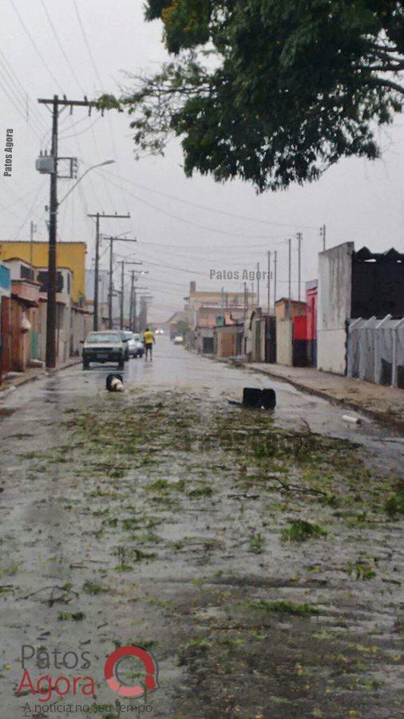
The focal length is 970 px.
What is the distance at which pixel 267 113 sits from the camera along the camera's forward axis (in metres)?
18.4

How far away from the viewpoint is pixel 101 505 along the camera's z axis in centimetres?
926

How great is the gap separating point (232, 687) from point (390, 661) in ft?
2.98

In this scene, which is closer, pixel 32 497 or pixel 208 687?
pixel 208 687

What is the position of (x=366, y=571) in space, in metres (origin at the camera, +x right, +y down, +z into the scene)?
(1.16, 1.49, 6.80)

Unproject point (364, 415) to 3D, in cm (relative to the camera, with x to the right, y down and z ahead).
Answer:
(359, 124, 2142)

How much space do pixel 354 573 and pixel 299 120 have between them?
1438cm

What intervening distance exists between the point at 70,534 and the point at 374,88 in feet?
51.6

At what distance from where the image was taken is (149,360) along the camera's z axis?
59.2 metres

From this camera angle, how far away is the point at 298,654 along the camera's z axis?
4.96 meters

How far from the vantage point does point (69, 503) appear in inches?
368

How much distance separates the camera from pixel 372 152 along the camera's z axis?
22453mm

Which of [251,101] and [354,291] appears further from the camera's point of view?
[354,291]

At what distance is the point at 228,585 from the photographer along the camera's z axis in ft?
20.9

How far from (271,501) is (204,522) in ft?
4.31

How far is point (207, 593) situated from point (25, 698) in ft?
6.45

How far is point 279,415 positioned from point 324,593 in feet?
46.4

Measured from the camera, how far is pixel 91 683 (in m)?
4.55

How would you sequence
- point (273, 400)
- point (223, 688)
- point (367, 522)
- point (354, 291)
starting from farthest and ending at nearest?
point (354, 291)
point (273, 400)
point (367, 522)
point (223, 688)

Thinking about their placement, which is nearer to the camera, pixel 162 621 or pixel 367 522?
pixel 162 621

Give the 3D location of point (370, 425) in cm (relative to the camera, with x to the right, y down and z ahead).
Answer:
(333, 130, 1912)

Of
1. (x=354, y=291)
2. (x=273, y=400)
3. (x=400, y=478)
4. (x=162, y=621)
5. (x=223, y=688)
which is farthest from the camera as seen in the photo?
(x=354, y=291)

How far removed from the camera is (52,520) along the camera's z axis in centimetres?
854
